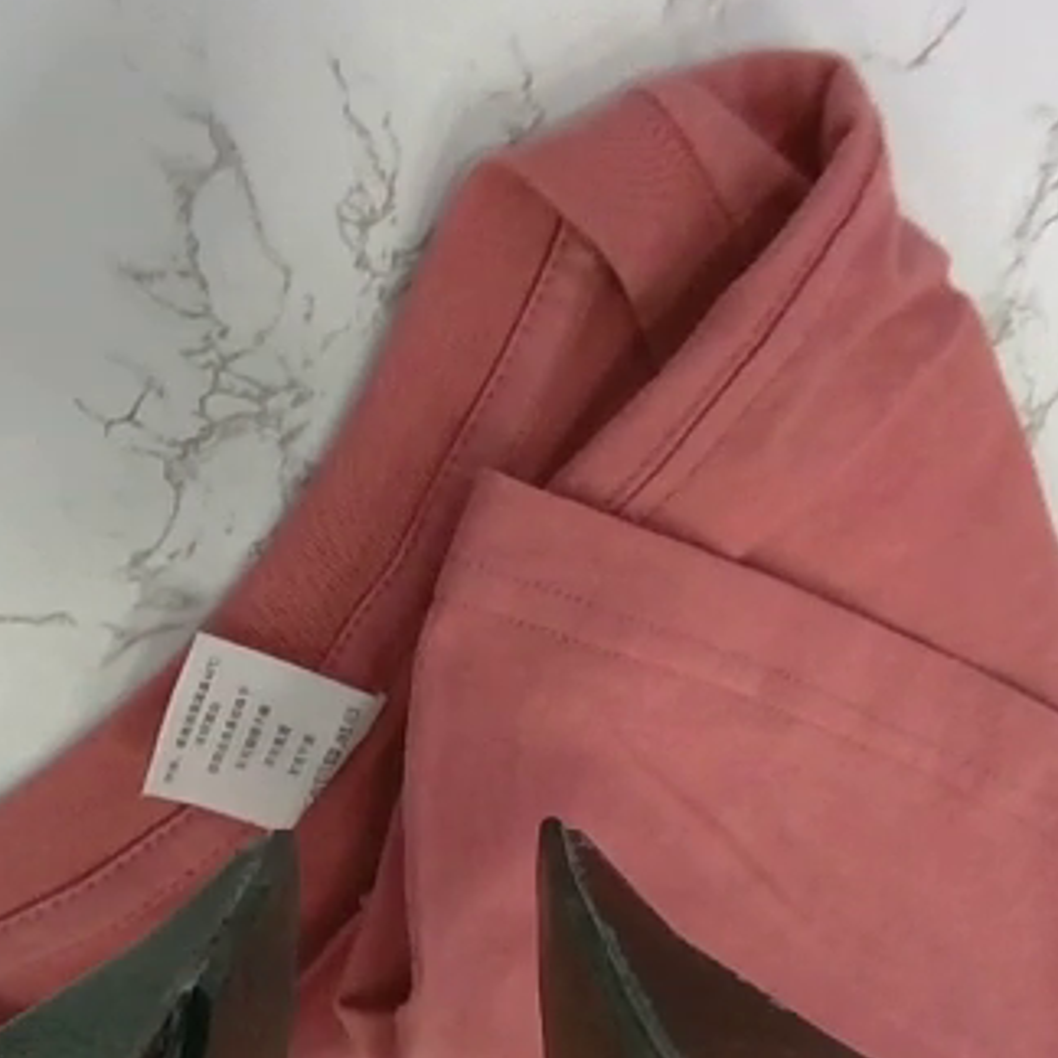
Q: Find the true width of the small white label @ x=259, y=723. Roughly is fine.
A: 3 cm
